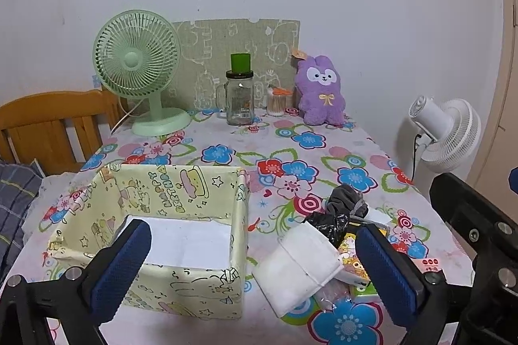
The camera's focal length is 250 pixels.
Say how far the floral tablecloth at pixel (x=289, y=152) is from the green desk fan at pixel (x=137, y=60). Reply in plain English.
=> From the floral tablecloth at pixel (x=289, y=152) to the green desk fan at pixel (x=137, y=60) it is 38.8 cm.
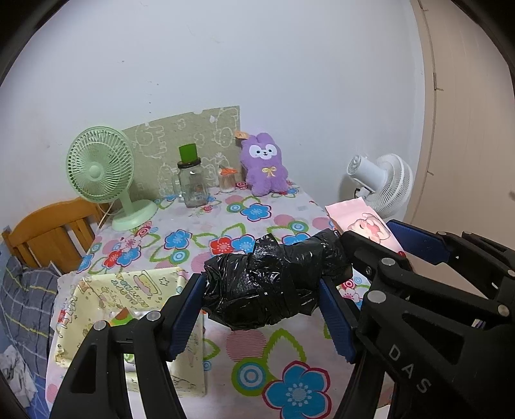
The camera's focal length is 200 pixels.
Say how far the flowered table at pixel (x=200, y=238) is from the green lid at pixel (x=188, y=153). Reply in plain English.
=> From the flowered table at pixel (x=200, y=238) to the green lid at pixel (x=188, y=153) it is 24.6 cm.
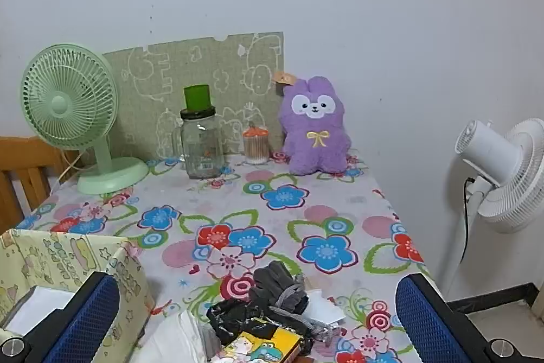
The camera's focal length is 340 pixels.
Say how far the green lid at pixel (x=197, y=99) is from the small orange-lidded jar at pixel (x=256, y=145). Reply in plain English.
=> From the green lid at pixel (x=197, y=99) to the small orange-lidded jar at pixel (x=256, y=145) it is 16.4 cm.
